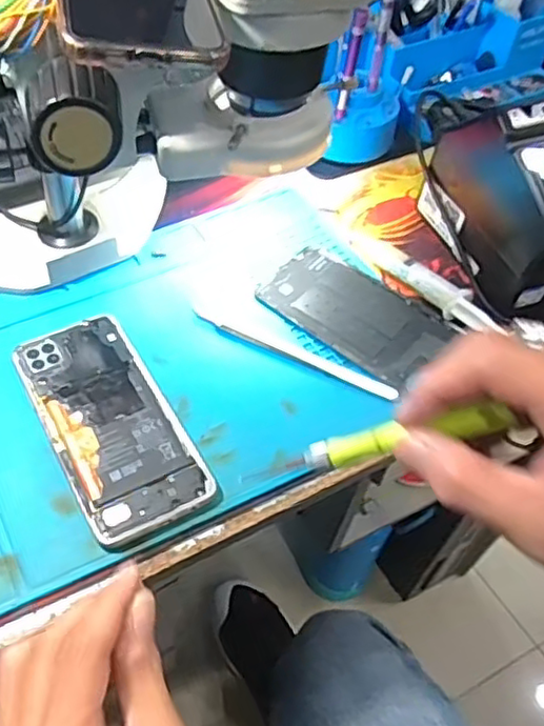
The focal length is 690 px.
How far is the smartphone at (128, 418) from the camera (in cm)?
42.8
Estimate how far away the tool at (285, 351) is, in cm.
46.6
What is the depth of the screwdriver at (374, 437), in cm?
28.6
